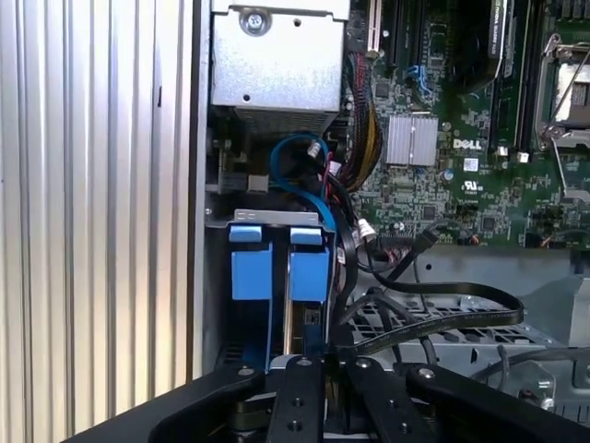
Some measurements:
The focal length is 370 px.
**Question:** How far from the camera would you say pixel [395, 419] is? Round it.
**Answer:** 0.08 m

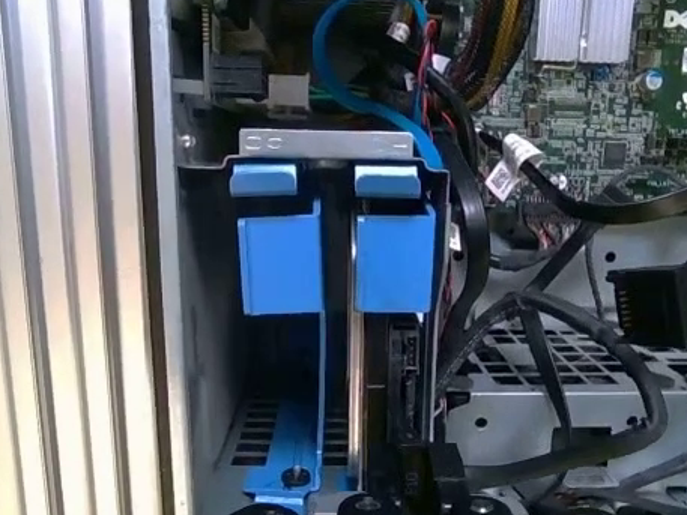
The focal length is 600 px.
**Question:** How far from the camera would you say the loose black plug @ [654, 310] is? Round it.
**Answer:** 0.10 m

